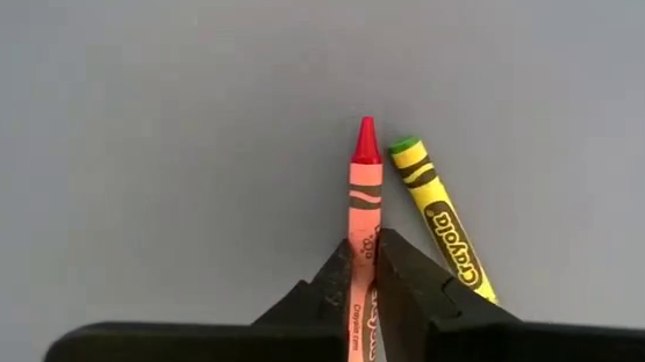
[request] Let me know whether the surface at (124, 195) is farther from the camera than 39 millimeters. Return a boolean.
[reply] True
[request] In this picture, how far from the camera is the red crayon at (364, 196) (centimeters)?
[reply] 9.6 centimeters
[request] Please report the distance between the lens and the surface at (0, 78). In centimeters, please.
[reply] 8.7 centimeters
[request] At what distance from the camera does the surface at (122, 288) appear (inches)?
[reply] 3.9 inches
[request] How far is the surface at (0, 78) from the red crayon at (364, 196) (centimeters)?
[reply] 9.3 centimeters
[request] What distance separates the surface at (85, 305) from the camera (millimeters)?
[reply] 99 millimeters
